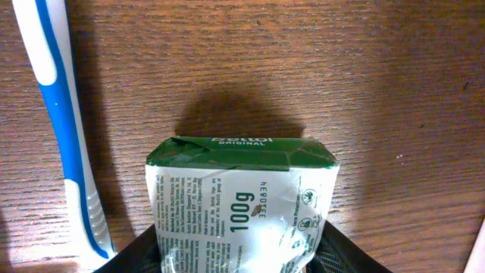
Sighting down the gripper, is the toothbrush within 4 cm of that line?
no

